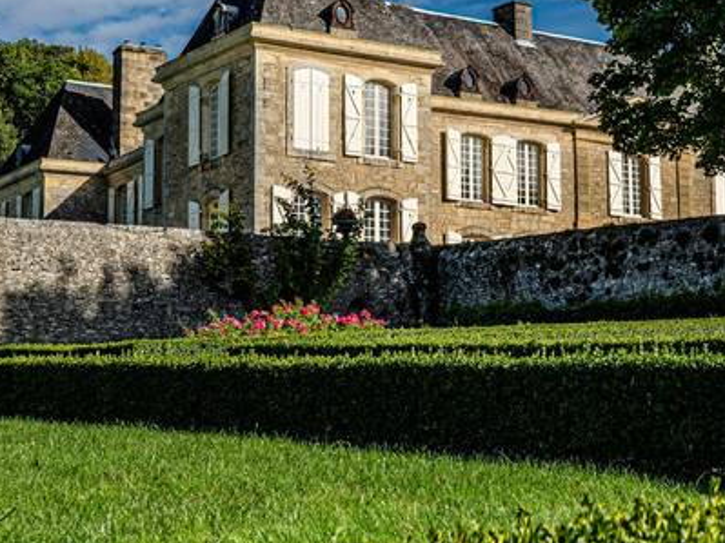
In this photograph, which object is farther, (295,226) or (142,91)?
(142,91)

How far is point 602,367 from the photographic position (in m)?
8.90

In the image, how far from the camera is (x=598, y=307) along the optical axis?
21951 mm

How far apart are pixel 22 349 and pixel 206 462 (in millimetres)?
9186

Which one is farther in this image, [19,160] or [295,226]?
[19,160]

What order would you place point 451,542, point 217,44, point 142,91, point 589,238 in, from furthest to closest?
point 142,91, point 217,44, point 589,238, point 451,542

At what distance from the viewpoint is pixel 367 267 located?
26236 millimetres

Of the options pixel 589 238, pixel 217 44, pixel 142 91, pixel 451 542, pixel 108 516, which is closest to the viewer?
pixel 451 542

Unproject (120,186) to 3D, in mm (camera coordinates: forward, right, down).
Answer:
(38119, -6990, -2550)

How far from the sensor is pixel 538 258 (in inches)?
941

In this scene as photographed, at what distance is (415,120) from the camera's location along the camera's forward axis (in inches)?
1245

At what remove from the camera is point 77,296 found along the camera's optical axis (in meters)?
24.4

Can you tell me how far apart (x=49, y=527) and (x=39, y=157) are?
33447 millimetres

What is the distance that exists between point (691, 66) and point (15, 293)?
13.0 metres

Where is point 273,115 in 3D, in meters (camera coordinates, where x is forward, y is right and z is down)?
(29.36, -2.02, -3.62)

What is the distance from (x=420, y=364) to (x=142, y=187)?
85.1 ft

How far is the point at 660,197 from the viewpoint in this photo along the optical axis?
35888mm

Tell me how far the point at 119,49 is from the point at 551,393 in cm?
3109

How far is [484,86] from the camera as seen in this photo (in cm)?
3460

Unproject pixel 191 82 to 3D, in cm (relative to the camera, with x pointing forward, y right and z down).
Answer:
(3202, -421, -474)

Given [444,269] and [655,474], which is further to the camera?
[444,269]

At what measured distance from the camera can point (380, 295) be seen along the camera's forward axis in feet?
86.6

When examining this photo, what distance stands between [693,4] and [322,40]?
34.7 ft
